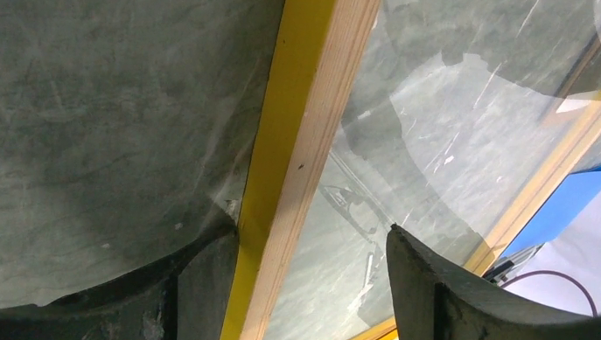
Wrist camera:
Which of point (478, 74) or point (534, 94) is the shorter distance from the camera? Point (478, 74)
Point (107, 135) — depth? 10.0 cm
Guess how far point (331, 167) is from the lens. 16.4 cm
